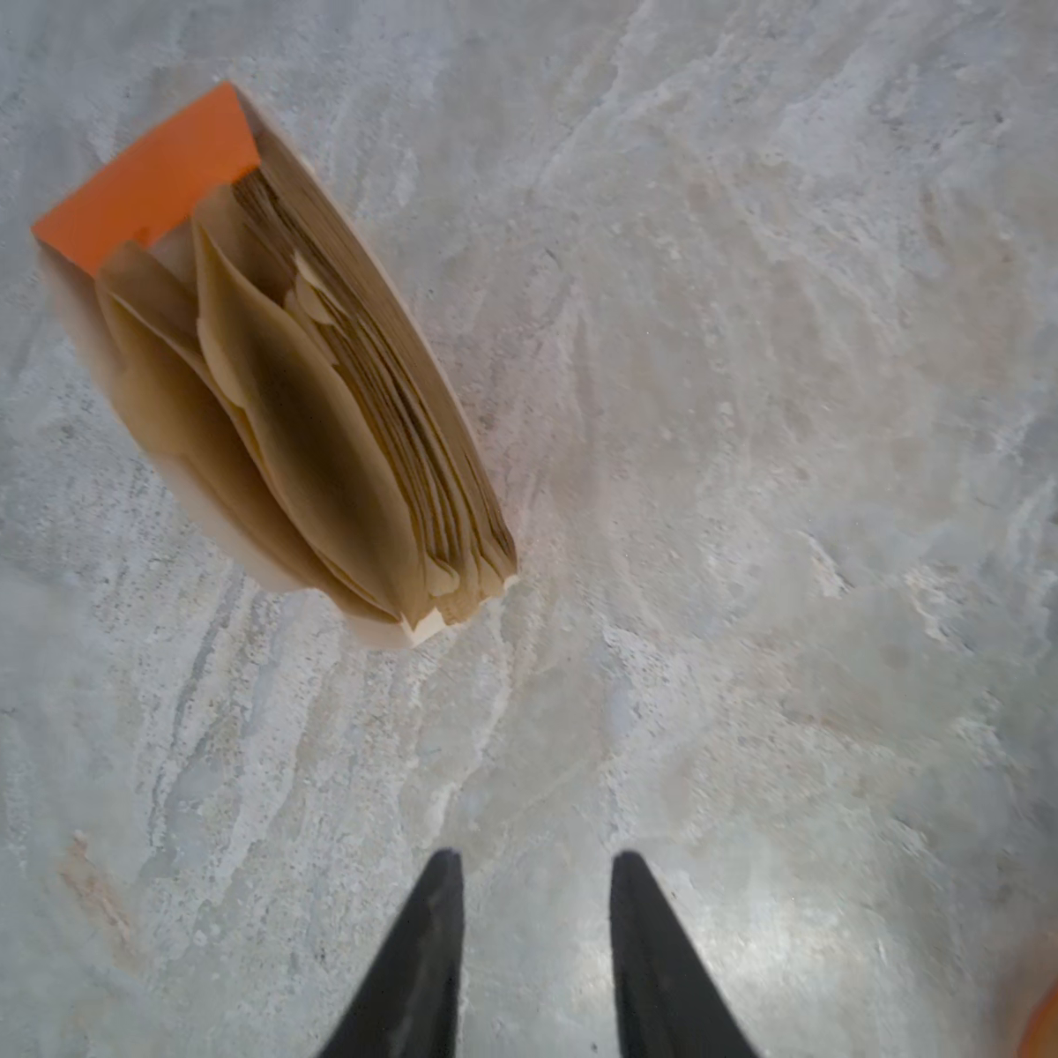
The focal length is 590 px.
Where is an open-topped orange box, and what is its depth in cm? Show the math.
Location: (147, 188)
Edges: (162, 477), (404, 306)
Size in the image = √((404 - 162)² + (477 - 306)²) = 296 px
Real size ≈ 6.8 cm
Depth = focal length × real size / size in the image = 590 × 6.8 / 296 = 13.6 cm
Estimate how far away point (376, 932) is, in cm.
23.4
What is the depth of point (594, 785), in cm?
22.6
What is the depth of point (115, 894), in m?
0.25
